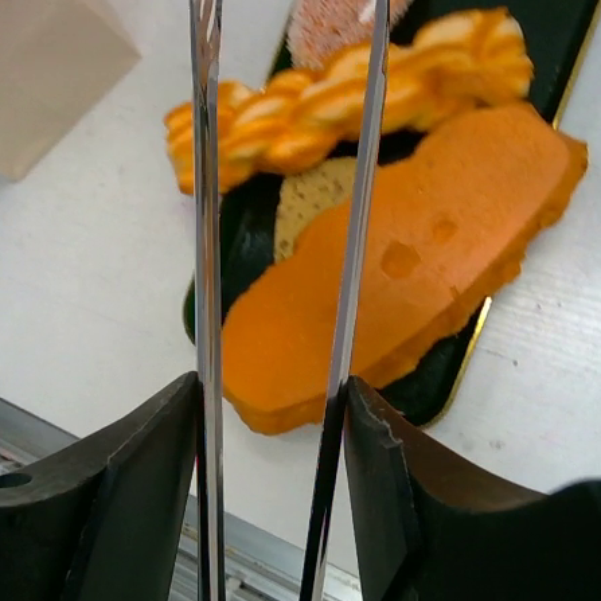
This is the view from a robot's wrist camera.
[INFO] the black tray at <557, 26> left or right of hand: Right.
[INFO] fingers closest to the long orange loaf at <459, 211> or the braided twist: The long orange loaf.
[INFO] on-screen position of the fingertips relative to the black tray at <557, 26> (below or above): Below.
